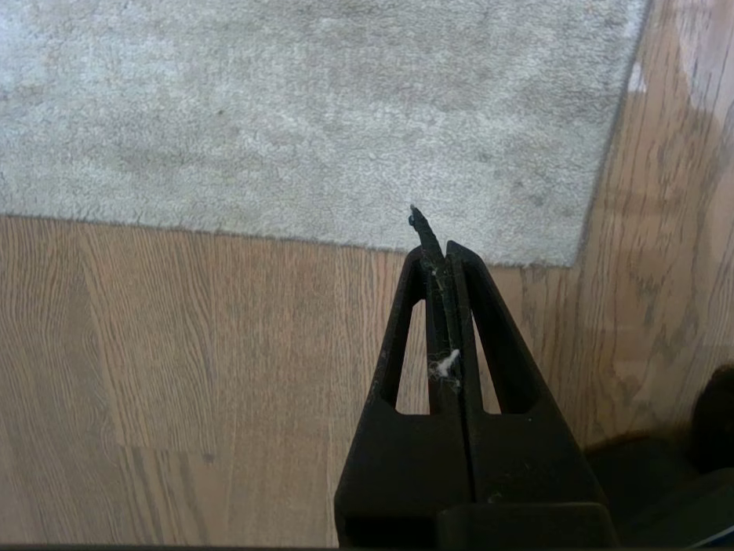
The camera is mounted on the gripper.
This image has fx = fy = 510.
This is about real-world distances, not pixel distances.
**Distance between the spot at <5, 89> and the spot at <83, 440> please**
40.1 centimetres

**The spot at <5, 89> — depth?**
46.4 centimetres

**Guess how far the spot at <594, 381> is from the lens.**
53.7 centimetres

